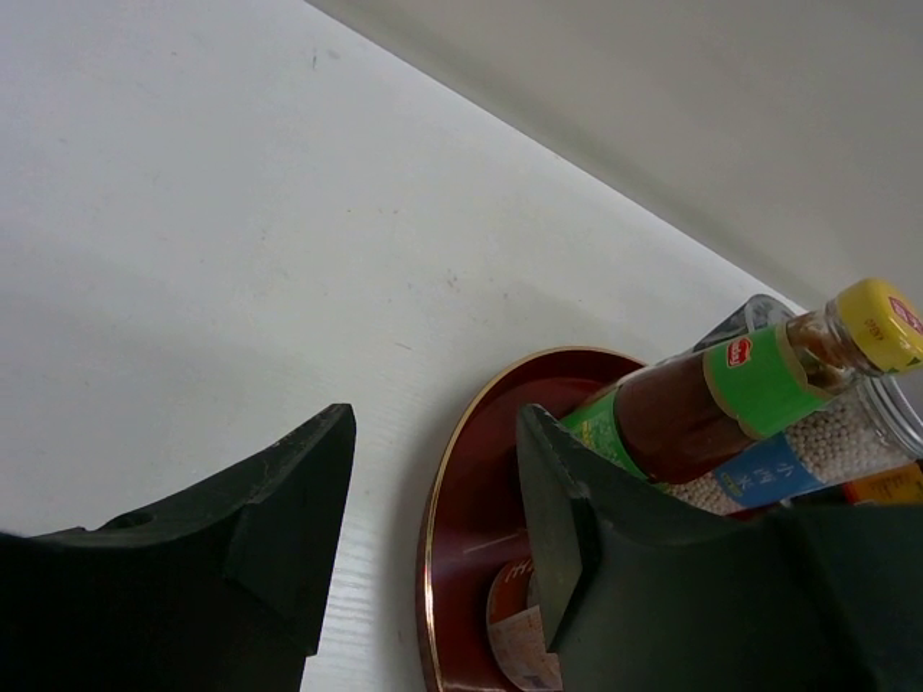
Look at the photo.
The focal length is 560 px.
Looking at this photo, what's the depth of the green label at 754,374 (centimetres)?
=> about 20.7 cm
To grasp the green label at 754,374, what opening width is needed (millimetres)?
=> about 32 mm
